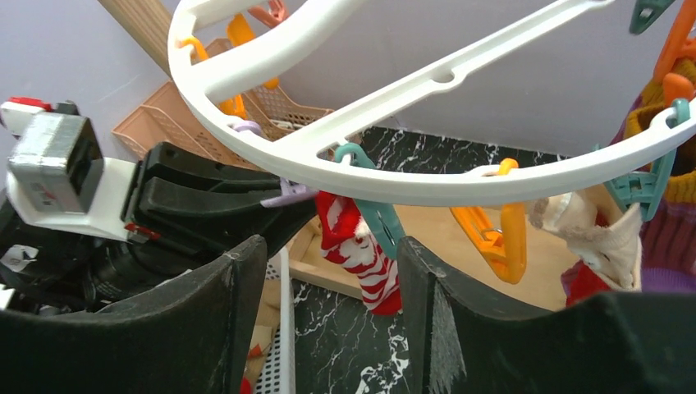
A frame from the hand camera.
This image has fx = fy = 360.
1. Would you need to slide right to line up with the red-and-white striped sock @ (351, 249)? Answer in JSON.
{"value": true}
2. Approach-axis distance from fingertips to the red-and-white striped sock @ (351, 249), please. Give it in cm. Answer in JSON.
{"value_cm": 5.5}
